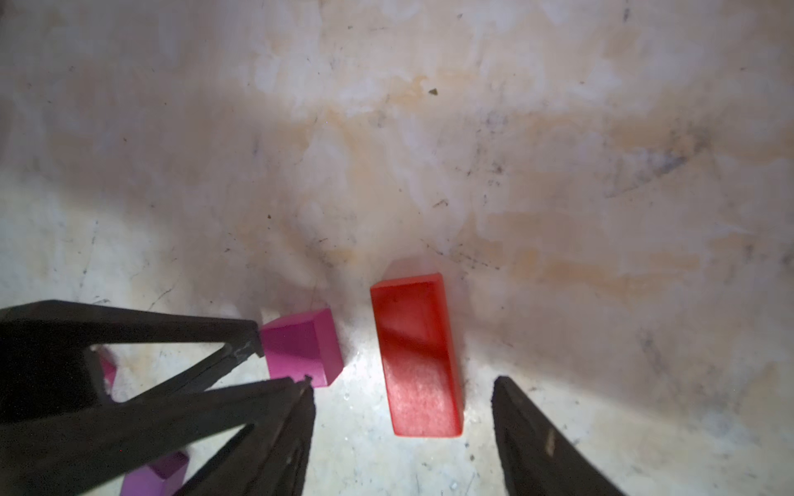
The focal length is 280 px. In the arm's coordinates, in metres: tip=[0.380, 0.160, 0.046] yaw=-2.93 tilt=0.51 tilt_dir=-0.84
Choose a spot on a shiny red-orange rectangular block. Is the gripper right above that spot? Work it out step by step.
Shiny red-orange rectangular block: pixel (416, 356)
Going straight down, the gripper lands at: (412, 376)
Error right in the image: about 0.002 m
Error up in the image: about 0.008 m
Image right, in the arm's axes = (cos(yaw), sin(yaw)) = (cos(-2.93), sin(-2.93)) = (-0.978, -0.210)
Image up, in the arm's axes = (-sin(yaw), cos(yaw)) = (0.210, -0.978)
Move = error right * image right + error up * image up = 0.002 * (-0.978, -0.210) + 0.008 * (0.210, -0.978) = (0.000, -0.008) m
Goal = tip + move = (0.380, 0.160) + (0.000, -0.008) = (0.380, 0.152) m
Distance to move = sqrt(0.000^2 + (-0.008)^2) = 0.008 m
Lined up (within 0.02 m)? 0.008 < 0.02, so yes
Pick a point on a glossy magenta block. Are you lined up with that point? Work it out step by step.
Glossy magenta block: pixel (301, 348)
Going straight down, the gripper lands at: (412, 376)
Error right in the image: about -0.052 m
Error up in the image: about 0.005 m
Image right, in the arm's axes = (cos(yaw), sin(yaw)) = (cos(-2.93), sin(-2.93)) = (-0.978, -0.210)
Image up, in the arm's axes = (-sin(yaw), cos(yaw)) = (0.210, -0.978)
Move = error right * image right + error up * image up = -0.052 * (-0.978, -0.210) + 0.005 * (0.210, -0.978) = (0.052, 0.006) m
Goal = tip + move = (0.380, 0.160) + (0.052, 0.006) = (0.432, 0.166) m
Distance to move = sqrt(0.052^2 + 0.006^2) = 0.052 m
Lined up (within 0.02 m)? 0.052 >= 0.02, so no
